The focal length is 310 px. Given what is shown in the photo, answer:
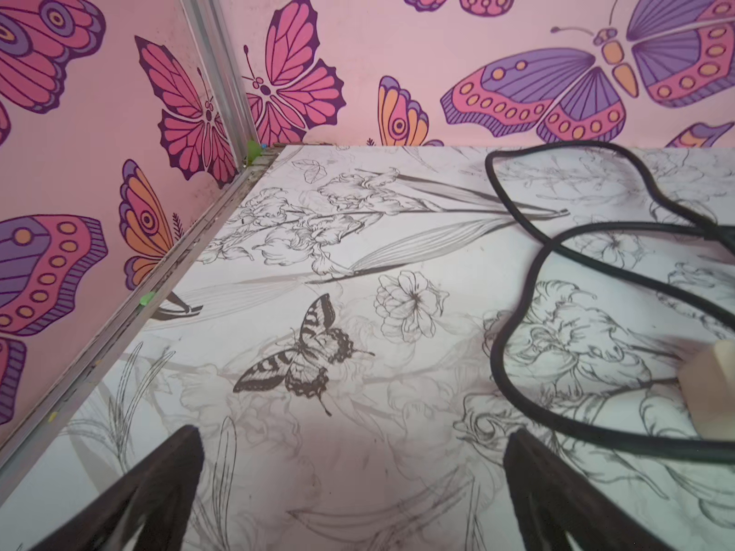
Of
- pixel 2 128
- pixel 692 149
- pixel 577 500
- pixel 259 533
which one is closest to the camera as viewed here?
pixel 577 500

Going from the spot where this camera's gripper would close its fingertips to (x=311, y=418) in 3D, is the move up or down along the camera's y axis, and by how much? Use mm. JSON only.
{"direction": "down", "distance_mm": 30}

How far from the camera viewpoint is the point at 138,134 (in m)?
0.316

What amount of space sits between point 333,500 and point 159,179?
0.363m

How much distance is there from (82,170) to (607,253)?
45.3 cm

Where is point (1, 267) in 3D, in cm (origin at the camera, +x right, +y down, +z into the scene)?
(-27.1, -0.6, 21.7)

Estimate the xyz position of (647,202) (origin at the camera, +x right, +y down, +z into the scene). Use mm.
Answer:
(259, -64, 297)

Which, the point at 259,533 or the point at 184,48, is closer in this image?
the point at 259,533

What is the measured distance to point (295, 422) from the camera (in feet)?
0.594

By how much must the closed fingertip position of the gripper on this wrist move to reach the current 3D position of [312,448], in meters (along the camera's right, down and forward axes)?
(-0.027, 0.040, 0.075)

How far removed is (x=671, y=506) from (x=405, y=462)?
0.119 meters

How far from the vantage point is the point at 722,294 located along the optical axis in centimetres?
22.2

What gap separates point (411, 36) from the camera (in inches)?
14.43

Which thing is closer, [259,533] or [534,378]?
[259,533]

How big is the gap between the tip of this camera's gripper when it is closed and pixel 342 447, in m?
0.085

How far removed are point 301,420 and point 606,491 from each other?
155 millimetres

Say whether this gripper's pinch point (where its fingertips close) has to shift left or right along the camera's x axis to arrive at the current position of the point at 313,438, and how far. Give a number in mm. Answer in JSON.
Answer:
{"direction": "left", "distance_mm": 27}

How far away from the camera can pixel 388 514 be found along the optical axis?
15.0cm

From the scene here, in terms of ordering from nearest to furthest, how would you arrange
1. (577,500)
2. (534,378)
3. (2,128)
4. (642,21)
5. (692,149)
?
(577,500) < (534,378) < (2,128) < (642,21) < (692,149)

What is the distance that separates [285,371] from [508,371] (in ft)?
0.463

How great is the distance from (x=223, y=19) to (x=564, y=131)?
456mm

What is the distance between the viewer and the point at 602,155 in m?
0.359

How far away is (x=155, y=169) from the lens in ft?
1.119

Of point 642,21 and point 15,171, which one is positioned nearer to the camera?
point 15,171

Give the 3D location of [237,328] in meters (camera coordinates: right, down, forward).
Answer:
(-0.098, 0.037, 0.229)

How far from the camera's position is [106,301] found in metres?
0.299

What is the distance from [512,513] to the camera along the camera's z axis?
0.148 meters
